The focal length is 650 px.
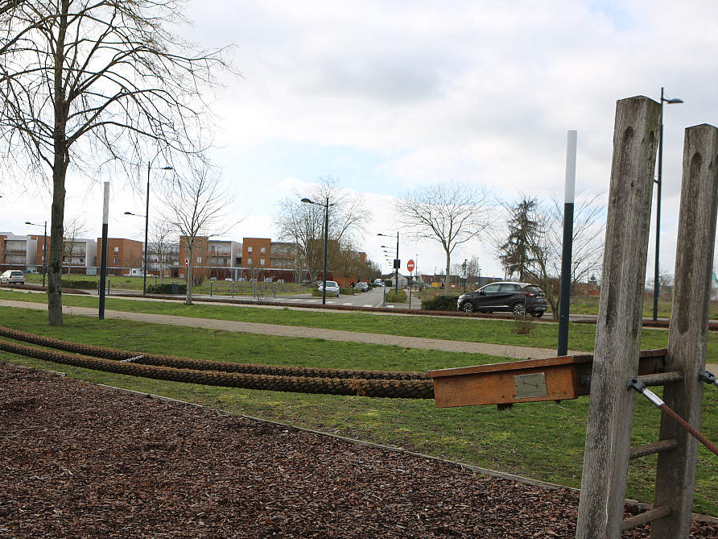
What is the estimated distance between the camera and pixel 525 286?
25359mm

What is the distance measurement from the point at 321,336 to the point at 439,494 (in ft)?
33.0

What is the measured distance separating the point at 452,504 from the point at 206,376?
5.12 feet

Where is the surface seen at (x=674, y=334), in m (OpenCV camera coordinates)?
(1.23, 0.26, 2.64)

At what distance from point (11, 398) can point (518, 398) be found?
5275 mm

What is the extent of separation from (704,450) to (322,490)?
3139mm

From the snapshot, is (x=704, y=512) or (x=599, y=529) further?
(x=704, y=512)

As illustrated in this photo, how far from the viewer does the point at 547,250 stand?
19.8 m

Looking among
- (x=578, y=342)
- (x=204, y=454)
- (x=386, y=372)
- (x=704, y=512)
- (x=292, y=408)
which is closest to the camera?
(x=386, y=372)

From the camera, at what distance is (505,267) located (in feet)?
158

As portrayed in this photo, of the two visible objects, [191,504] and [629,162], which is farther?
[191,504]

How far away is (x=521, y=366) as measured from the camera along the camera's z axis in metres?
2.44

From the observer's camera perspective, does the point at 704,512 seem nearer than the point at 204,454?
Yes

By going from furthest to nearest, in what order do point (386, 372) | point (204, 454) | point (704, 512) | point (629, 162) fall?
point (204, 454), point (704, 512), point (386, 372), point (629, 162)

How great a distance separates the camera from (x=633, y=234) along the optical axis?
2.27 meters

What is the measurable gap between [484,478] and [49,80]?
31.2ft

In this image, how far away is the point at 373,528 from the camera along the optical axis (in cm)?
322

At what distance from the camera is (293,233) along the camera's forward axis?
5814cm

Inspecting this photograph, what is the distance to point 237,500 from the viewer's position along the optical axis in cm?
349

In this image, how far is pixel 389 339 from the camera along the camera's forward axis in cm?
1355

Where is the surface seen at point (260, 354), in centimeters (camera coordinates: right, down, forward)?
(-156, 135, 1016)

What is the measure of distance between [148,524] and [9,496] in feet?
2.88

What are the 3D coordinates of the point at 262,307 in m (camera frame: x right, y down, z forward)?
(-3.79, 1.48, 25.10)
